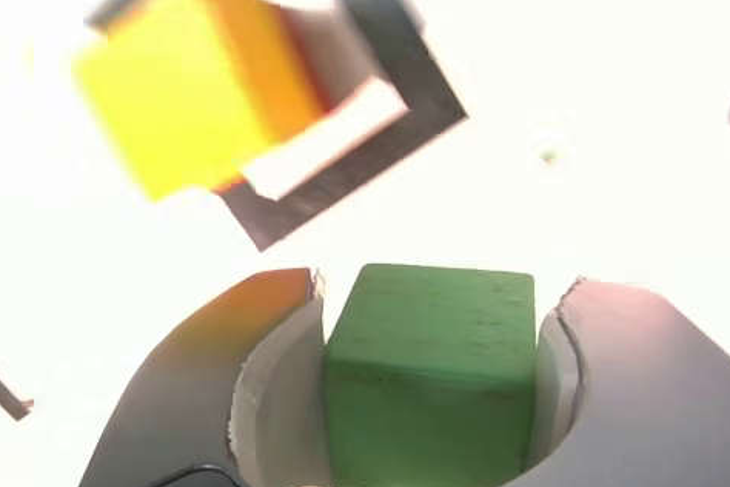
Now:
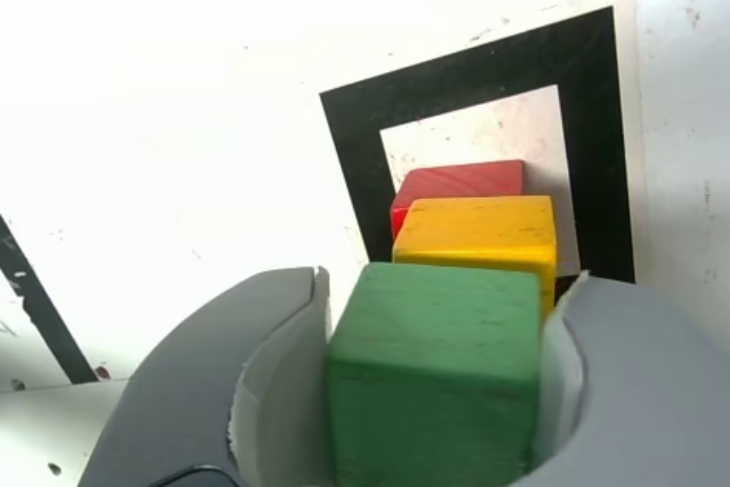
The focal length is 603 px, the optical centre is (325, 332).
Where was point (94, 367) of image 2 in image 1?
[26, 399]
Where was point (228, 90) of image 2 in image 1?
[24, 59]
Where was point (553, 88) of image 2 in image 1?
out of view
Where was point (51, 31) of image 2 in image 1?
out of view
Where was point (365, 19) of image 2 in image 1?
out of view
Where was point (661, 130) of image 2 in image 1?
out of view
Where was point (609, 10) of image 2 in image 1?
out of view
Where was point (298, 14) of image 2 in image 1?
out of view
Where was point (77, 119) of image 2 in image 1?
out of view
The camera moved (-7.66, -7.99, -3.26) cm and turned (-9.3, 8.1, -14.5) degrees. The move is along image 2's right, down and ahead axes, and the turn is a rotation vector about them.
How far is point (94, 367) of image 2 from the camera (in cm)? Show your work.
Match in image 1: (26, 399)
Lens distortion: small
Without the rotation = (26, 399) rotated by (9.3, -8.1, 14.5) degrees = (-86, 208)
Shift in x = -86 - 94 = -180 px
Pixels from centre = -86 - 325 = -411 px
Depth = (focal length * move right - pixels from centre * move ahead) / shift = (603 * (-7.66) - (-411) * (-3.26)) / (-180) = (-4618.98 - 1339.86) / (-180) = -5958.84 / (-180) = 33.1 cm
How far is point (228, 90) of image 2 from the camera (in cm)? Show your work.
Match in image 1: (24, 59)
Lens distortion: small
Without the rotation = (24, 59) rotated by (9.3, -8.1, 14.5) degrees = (-22, -195)
Shift in y = -195 - 90 = -285 px
Pixels from centre = -195 - 332 = -527 px
Depth = (focal length * move down - pixels from centre * move ahead) / shift = (603 * (-7.99) - (-527) * (-3.26)) / (-285) = (-4817.97 - 1718.02) / (-285) = -6535.99 / (-285) = 22.9 cm
